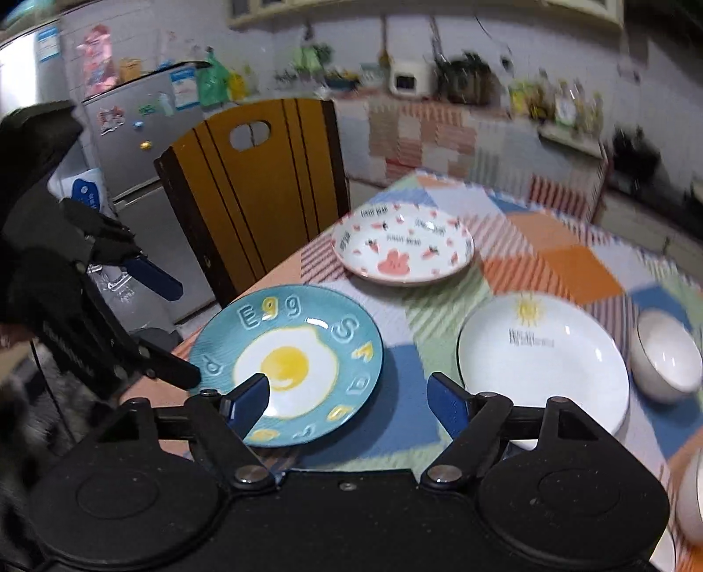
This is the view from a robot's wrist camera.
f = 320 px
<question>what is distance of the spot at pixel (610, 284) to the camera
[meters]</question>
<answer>0.396</answer>
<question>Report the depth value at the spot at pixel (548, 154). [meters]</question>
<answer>1.006</answer>
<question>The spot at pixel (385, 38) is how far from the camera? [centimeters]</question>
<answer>142.4</answer>
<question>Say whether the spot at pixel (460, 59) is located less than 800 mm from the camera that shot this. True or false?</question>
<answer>False.</answer>
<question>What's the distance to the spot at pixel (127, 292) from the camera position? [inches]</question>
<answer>42.7</answer>
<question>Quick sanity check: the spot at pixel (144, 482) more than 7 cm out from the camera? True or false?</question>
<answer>False.</answer>
